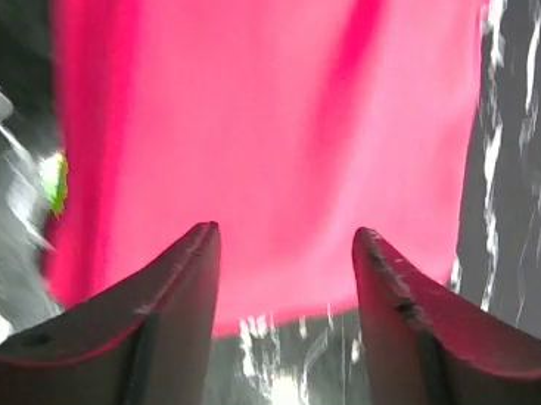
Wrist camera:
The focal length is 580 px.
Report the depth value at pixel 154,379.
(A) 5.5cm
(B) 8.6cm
B
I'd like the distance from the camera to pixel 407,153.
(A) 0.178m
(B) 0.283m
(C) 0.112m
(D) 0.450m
B
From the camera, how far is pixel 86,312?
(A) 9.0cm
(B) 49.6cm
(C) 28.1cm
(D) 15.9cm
A
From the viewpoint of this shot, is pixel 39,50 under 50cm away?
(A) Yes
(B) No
A
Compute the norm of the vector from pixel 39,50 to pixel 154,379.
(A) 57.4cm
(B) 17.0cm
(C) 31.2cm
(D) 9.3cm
B
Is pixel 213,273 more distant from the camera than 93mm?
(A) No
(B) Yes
B
